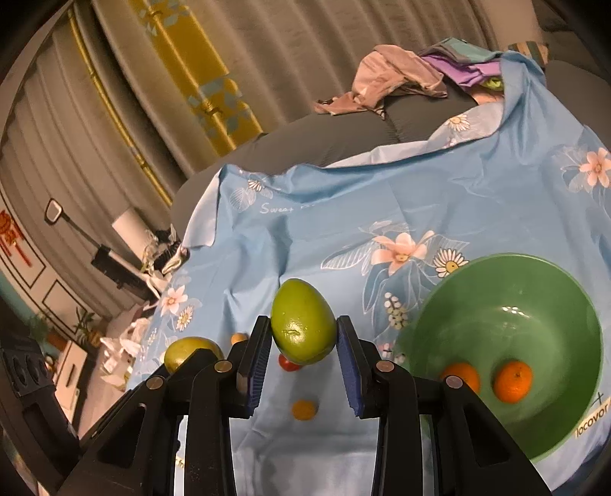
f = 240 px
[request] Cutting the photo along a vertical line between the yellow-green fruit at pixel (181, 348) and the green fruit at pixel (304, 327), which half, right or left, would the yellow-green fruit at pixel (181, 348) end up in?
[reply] Left.
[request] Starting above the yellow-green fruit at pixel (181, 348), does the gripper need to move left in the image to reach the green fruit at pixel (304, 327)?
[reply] No.
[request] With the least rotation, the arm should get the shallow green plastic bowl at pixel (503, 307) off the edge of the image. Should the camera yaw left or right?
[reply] Left.
